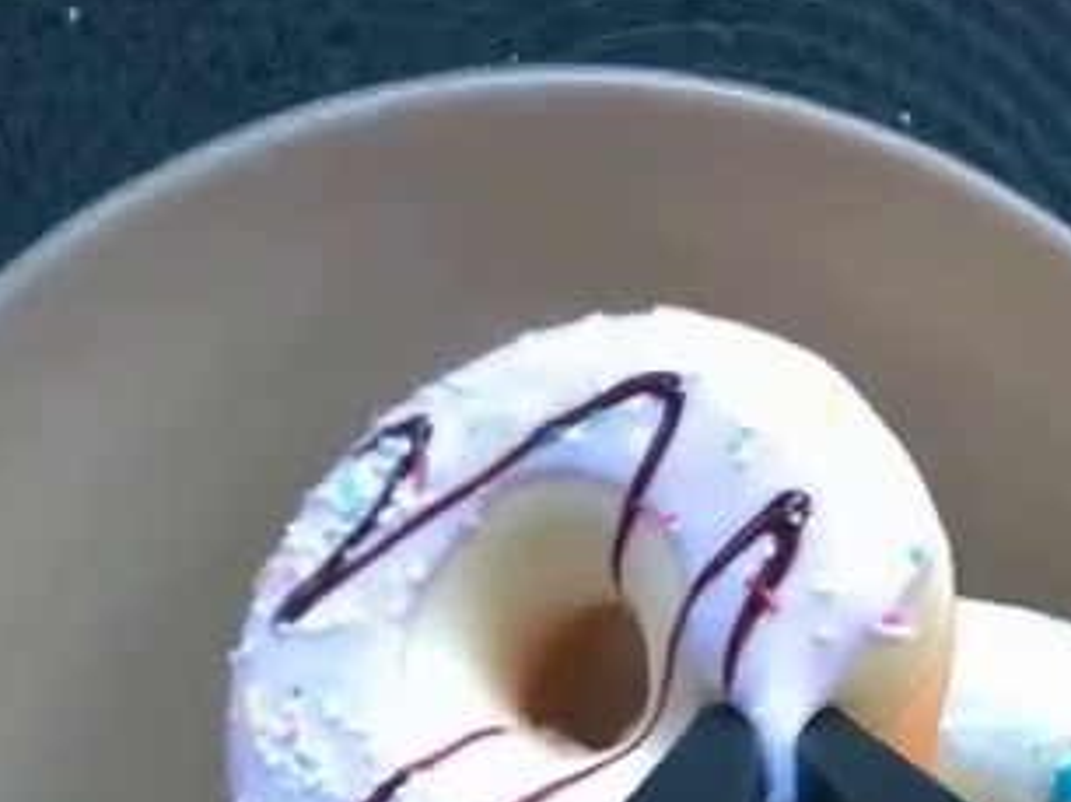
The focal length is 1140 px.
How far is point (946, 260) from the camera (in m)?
0.149
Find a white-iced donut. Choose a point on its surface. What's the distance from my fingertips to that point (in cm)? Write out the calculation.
Where the fingertips would meet: at (784, 752), depth ~ 10.9 cm
White-iced donut: at (645, 467), depth ~ 10.8 cm
Ahead = object depth - fingertip depth = 10.8 - 10.9 = -0.1 cm
Right of the fingertips ~ -1.3 cm
Down from the fingertips ~ -2.7 cm
Straight-line distance = sqrt(ahead**2 + right**2 + down**2) = sqrt((-0.1)**2 + (-1.3)**2 + (-2.7)**2) = 3.0 cm
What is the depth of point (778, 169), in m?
0.144
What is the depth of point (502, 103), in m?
0.138
